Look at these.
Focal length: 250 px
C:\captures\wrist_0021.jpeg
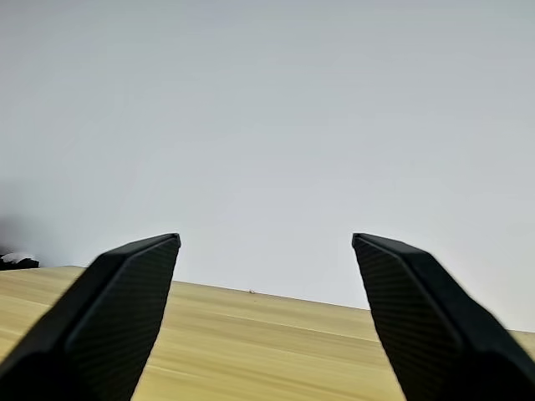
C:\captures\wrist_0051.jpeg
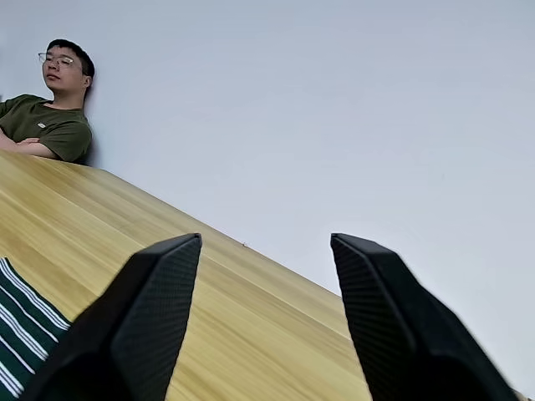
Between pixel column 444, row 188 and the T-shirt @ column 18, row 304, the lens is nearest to the T-shirt @ column 18, row 304.
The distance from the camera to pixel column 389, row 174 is 648 mm.
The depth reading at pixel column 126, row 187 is 912 mm.
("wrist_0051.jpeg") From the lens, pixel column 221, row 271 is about 573 mm away.
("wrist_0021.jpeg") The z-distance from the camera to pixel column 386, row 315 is 77 mm.
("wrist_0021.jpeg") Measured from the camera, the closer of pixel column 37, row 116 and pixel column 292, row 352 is pixel column 292, row 352.
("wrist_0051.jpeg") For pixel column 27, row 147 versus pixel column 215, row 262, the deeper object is pixel column 27, row 147.
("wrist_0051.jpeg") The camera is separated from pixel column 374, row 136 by 655 mm.
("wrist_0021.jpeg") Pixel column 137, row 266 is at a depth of 70 mm.
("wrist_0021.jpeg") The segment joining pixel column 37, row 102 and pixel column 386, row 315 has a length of 1166 mm.
